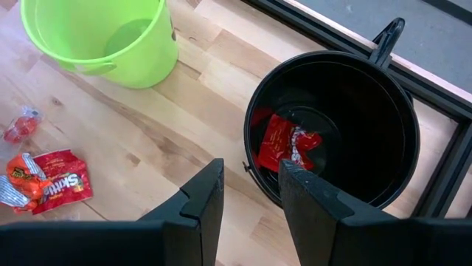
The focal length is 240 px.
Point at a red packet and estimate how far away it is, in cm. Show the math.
Pixel: (64, 168)
Edges: (51, 153), (63, 204)
Span in the image = sqrt((63 - 51)**2 + (204 - 153)**2) = 52 px
Actual span ~ 7.1 cm
Distance from the camera = focal length * actual span / span in the image = 240 * 7.1 / 52 = 32.8 cm
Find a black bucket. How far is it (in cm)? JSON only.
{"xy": [330, 89], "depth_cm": 26.9}
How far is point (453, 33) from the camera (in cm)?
121.8
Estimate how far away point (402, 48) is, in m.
1.212
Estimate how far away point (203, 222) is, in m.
0.063
